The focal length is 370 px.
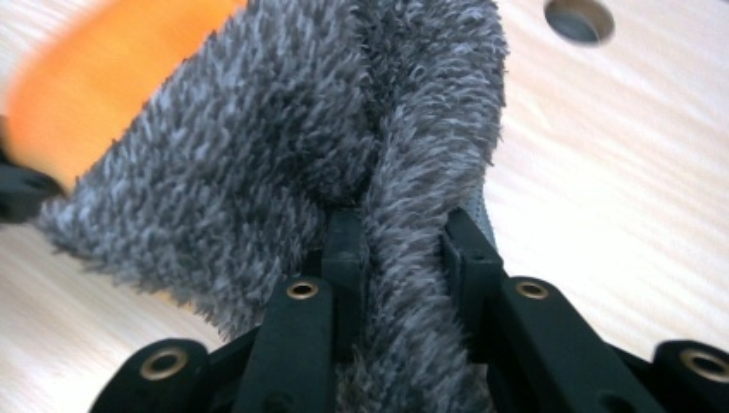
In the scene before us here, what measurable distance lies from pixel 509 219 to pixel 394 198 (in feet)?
0.440

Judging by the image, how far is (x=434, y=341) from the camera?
0.245ft

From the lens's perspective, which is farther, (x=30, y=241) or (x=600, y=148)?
(x=600, y=148)

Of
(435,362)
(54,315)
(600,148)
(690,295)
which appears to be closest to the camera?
(435,362)

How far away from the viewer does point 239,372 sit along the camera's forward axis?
2.62 inches

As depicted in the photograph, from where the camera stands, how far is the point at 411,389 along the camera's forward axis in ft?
0.239

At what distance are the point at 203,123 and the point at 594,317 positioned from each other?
0.198 metres

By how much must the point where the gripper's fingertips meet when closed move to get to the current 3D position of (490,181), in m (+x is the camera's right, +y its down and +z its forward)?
(0.063, -0.023, 0.098)

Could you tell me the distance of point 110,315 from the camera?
174mm

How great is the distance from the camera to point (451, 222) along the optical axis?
89mm

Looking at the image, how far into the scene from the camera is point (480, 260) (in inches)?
2.93

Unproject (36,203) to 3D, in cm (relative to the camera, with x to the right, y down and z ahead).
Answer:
(-10.0, -0.1, 11.3)

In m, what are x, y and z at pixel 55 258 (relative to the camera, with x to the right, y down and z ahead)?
(-0.151, 0.025, 0.182)

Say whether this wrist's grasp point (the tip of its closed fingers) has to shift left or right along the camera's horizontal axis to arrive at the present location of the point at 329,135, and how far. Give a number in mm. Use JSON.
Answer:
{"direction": "left", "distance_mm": 18}

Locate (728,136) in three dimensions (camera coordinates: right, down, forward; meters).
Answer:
(0.227, -0.044, 0.231)

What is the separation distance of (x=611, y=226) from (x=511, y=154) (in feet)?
0.218

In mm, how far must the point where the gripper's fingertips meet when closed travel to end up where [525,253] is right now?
115

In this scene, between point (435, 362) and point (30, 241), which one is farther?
point (30, 241)

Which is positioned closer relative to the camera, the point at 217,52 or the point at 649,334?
the point at 217,52

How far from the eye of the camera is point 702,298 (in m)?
0.193

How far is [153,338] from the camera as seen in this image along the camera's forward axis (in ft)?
0.561

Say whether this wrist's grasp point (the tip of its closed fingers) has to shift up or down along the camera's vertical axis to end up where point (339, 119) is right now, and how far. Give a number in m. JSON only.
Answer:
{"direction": "up", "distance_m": 0.031}

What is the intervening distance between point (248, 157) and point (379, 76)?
40 mm

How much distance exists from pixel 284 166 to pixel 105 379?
5.65 inches

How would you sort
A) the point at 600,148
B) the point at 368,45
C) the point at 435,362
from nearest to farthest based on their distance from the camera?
the point at 435,362, the point at 368,45, the point at 600,148

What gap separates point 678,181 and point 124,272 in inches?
10.86

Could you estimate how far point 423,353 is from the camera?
0.074 m
